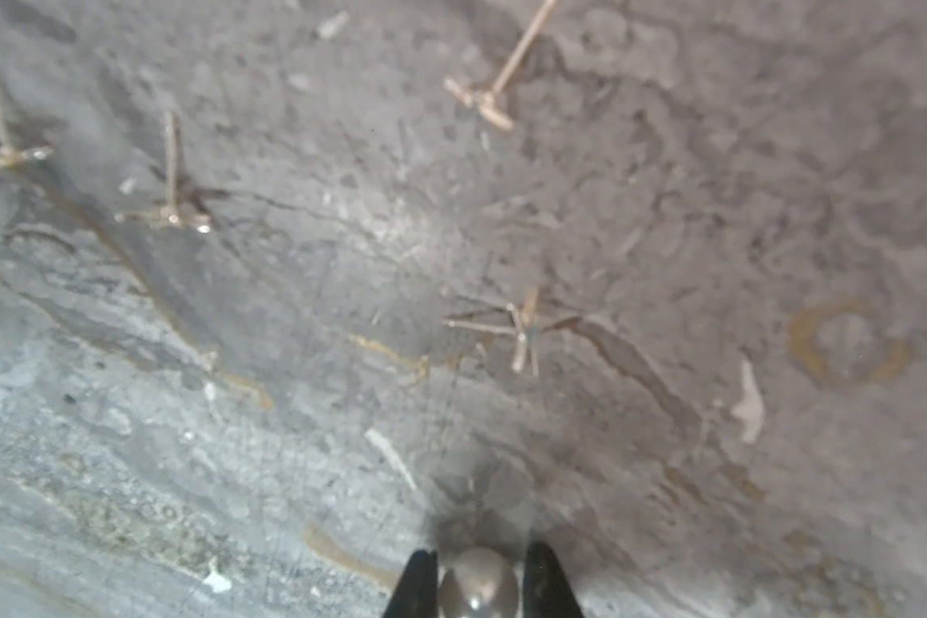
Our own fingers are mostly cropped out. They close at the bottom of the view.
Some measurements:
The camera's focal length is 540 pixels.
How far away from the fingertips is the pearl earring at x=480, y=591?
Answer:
about 0.8 cm
